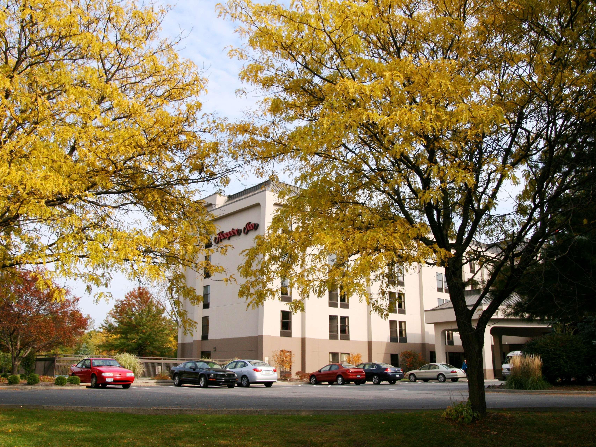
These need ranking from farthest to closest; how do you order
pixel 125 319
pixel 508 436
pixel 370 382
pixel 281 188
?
1. pixel 125 319
2. pixel 370 382
3. pixel 281 188
4. pixel 508 436

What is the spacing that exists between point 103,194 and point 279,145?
3.68 metres

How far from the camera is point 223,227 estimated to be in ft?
137

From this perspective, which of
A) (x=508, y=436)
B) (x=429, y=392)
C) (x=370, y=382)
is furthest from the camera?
(x=370, y=382)

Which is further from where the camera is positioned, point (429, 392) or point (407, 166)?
point (429, 392)

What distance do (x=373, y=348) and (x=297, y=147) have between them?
36.0 metres

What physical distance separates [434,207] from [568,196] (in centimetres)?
251

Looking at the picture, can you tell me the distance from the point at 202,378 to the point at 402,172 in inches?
791

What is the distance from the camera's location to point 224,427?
9.72m

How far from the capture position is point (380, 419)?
1049cm

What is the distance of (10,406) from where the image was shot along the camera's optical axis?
1209cm

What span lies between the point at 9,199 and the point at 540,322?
12.8 m

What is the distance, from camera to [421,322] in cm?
4757

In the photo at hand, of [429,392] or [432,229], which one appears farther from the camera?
[429,392]

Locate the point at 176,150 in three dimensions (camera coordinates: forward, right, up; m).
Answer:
(9.62, -2.39, 1.44)

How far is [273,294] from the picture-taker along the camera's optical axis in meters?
9.53

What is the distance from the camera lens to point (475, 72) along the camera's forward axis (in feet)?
31.4

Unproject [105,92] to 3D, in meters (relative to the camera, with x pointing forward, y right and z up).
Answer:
(8.87, -3.50, 2.37)

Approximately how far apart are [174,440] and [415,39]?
29.6ft

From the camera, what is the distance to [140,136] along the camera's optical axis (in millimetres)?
8513

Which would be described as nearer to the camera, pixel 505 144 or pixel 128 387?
pixel 505 144

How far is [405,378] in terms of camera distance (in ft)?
129

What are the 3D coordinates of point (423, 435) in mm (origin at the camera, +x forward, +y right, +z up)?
(8925, 2293, -3884)
